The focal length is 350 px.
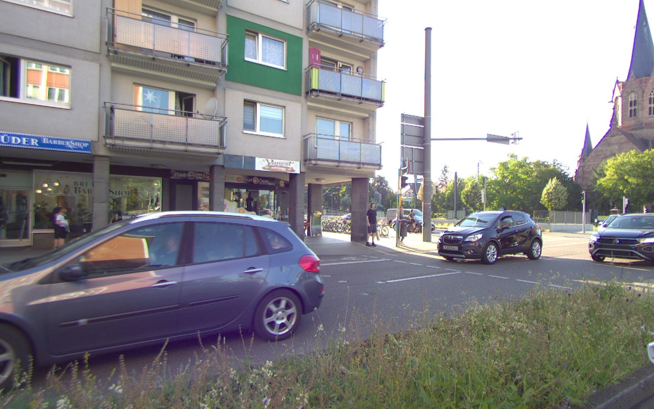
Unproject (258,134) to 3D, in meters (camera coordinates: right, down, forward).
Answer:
(-2.81, -2.73, 14.20)

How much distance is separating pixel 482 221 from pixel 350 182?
6598 millimetres

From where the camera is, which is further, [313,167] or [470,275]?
[313,167]

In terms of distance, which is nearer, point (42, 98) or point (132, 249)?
point (132, 249)

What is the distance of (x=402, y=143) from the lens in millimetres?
19314

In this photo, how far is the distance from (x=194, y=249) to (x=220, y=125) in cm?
958

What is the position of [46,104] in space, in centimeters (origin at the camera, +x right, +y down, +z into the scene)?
(-858, -293, 1066)

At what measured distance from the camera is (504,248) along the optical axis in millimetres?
11302

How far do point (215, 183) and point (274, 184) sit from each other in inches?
195

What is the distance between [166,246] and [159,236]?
0.65ft

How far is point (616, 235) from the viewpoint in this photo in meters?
10.9

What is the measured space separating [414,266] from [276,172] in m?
9.06

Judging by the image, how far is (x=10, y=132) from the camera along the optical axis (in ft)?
33.3

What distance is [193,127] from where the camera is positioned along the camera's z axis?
39.5 ft

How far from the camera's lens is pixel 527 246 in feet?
39.4

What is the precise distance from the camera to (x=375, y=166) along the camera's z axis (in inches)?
637

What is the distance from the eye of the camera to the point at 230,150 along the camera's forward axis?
1359 centimetres

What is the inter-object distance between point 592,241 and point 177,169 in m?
16.0

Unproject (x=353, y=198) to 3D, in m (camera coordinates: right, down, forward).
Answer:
(1.35, -0.29, 17.40)

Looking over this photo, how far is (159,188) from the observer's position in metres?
14.9

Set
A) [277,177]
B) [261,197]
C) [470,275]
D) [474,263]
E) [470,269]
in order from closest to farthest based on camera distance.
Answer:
[470,275], [470,269], [474,263], [277,177], [261,197]

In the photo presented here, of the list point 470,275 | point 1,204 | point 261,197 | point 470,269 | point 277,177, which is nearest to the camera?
point 470,275

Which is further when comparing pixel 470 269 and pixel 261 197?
pixel 261 197
